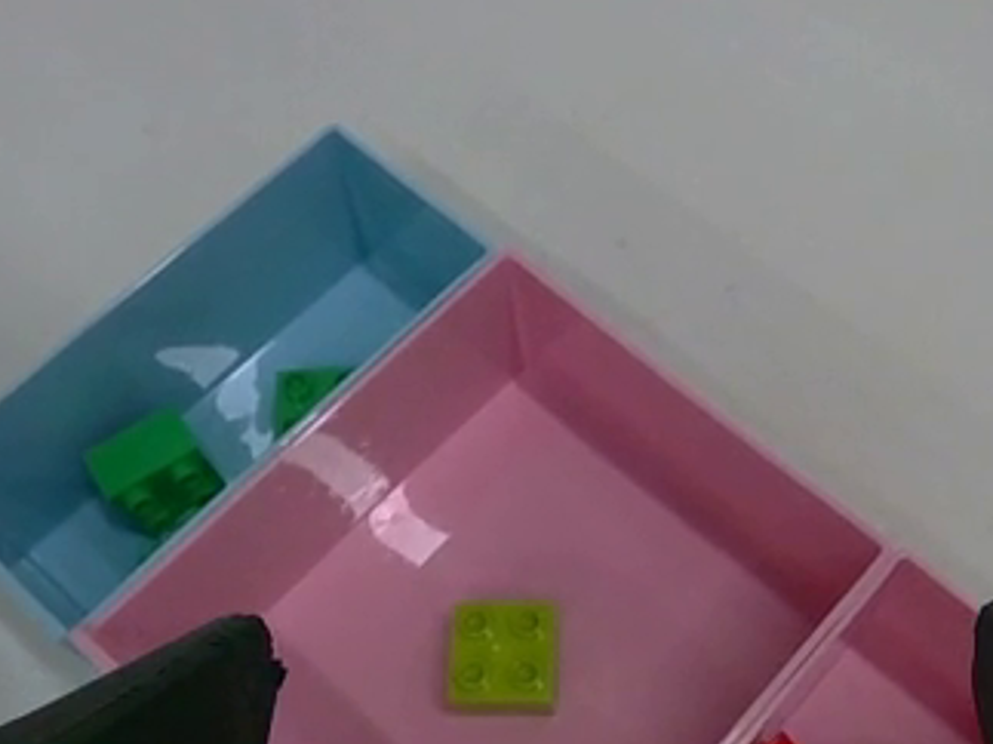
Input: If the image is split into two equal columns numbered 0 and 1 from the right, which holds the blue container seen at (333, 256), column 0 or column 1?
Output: column 1
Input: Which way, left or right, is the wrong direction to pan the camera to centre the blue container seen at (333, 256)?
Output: right
